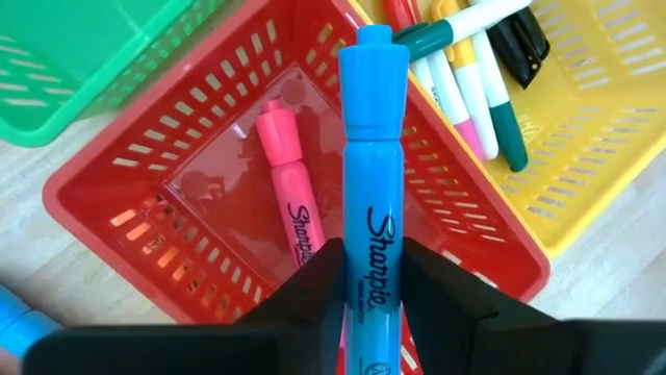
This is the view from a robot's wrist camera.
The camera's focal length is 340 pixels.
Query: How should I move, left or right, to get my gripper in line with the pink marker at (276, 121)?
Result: Left
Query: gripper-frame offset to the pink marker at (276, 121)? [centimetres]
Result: 4 cm to the left / 3 cm up / 6 cm forward
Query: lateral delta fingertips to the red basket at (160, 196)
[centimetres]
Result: 9 cm to the left
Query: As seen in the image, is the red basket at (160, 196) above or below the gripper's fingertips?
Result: Above
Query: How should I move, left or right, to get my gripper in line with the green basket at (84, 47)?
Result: Left
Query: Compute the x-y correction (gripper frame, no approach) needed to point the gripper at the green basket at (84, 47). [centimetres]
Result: 12 cm to the left / 6 cm up
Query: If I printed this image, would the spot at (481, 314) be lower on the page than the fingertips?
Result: Yes
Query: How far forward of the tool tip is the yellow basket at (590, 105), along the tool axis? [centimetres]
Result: 10 cm
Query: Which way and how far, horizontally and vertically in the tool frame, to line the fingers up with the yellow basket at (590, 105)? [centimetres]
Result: 13 cm to the right / 4 cm up
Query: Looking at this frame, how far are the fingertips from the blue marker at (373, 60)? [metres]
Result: 0.06 m
